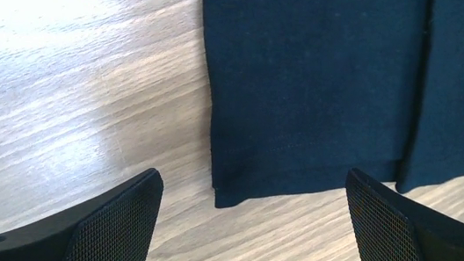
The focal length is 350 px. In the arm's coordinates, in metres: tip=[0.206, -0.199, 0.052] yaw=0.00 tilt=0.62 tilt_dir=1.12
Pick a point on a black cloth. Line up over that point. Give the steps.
Black cloth: pixel (335, 17)
Spot straight below the gripper: (232, 140)
Gap right in the picture ≈ 0.058 m
Gap up in the picture ≈ 0.063 m
Picture right, in the arm's axes = (cos(yaw), sin(yaw)) = (cos(0.00), sin(0.00)) = (1.000, 0.000)
Picture up, in the arm's axes = (-sin(yaw), cos(yaw)) = (0.000, 1.000)
Move = gap right × picture right + gap up × picture up = 0.058 × (1.000, 0.000) + 0.063 × (0.000, 1.000) = (0.058, 0.063) m
New position = tip + move = (0.206, -0.199) + (0.058, 0.063) = (0.264, -0.136) m
Length of the move = √(0.058² + 0.063²) = 0.086 m
Lined up already (within 0.02 m)? 0.086 ≥ 0.02, so no
